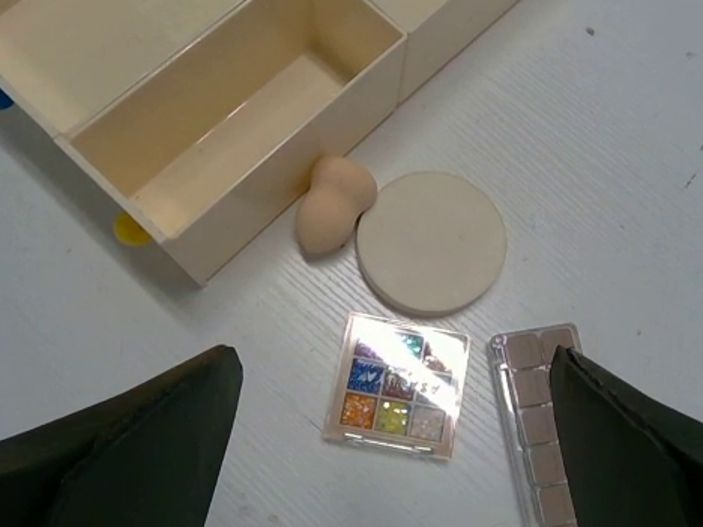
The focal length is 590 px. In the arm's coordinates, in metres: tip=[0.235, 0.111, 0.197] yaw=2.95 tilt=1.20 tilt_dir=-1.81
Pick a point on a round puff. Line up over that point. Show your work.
Round puff: at (431, 240)
Going straight down, the gripper lands at: (370, 426)
Error right in the picture ≈ 0.032 m
Error up in the picture ≈ 0.107 m
Picture right, in the arm's axes = (cos(yaw), sin(yaw)) = (cos(2.95), sin(2.95)) = (-0.982, 0.190)
Picture up, in the arm's axes = (-sin(yaw), cos(yaw)) = (-0.190, -0.982)
Move = error right × picture right + error up × picture up = 0.032 × (-0.982, 0.190) + 0.107 × (-0.190, -0.982) = (-0.052, -0.099) m
New position = tip + move = (0.235, 0.111) + (-0.052, -0.099) = (0.183, 0.012) m
Length of the move = √((-0.052)² + (-0.099)²) = 0.112 m
Lined up already (within 0.02 m)? 0.112 ≥ 0.02, so no
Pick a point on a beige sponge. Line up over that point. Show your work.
Beige sponge: at (334, 204)
Going straight down, the gripper lands at: (370, 426)
Error right in the picture ≈ -0.025 m
Error up in the picture ≈ 0.116 m
Picture right, in the arm's axes = (cos(yaw), sin(yaw)) = (cos(2.95), sin(2.95)) = (-0.982, 0.190)
Picture up, in the arm's axes = (-sin(yaw), cos(yaw)) = (-0.190, -0.982)
Move = error right × picture right + error up × picture up = -0.025 × (-0.982, 0.190) + 0.116 × (-0.190, -0.982) = (0.003, -0.119) m
New position = tip + move = (0.235, 0.111) + (0.003, -0.119) = (0.238, -0.008) m
Length of the move = √(0.003² + (-0.119)²) = 0.119 m
Lined up already (within 0.02 m)? 0.119 ≥ 0.02, so no
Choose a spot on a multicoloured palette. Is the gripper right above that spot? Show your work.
Multicoloured palette: at (397, 386)
Going straight down, the gripper lands at: (370, 426)
Error right in the picture ≈ 0.014 m
Error up in the picture ≈ 0.022 m
Picture right, in the arm's axes = (cos(yaw), sin(yaw)) = (cos(2.95), sin(2.95)) = (-0.982, 0.190)
Picture up, in the arm's axes = (-sin(yaw), cos(yaw)) = (-0.190, -0.982)
Move = error right × picture right + error up × picture up = 0.014 × (-0.982, 0.190) + 0.022 × (-0.190, -0.982) = (-0.018, -0.019) m
New position = tip + move = (0.235, 0.111) + (-0.018, -0.019) = (0.217, 0.092) m
Length of the move = √((-0.018)² + (-0.019)²) = 0.026 m
Lined up (within 0.02 m)? 0.026 ≥ 0.02, so no
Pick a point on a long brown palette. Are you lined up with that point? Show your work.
Long brown palette: at (540, 446)
Going straight down, the gripper lands at: (370, 426)
Error right in the picture ≈ 0.093 m
Error up in the picture ≈ -0.009 m
Picture right, in the arm's axes = (cos(yaw), sin(yaw)) = (cos(2.95), sin(2.95)) = (-0.982, 0.190)
Picture up, in the arm's axes = (-sin(yaw), cos(yaw)) = (-0.190, -0.982)
Move = error right × picture right + error up × picture up = 0.093 × (-0.982, 0.190) + (-0.009) × (-0.190, -0.982) = (-0.090, 0.027) m
New position = tip + move = (0.235, 0.111) + (-0.090, 0.027) = (0.145, 0.138) m
Length of the move = √((-0.090)² + 0.027²) = 0.094 m
Lined up (within 0.02 m)? 0.094 ≥ 0.02, so no
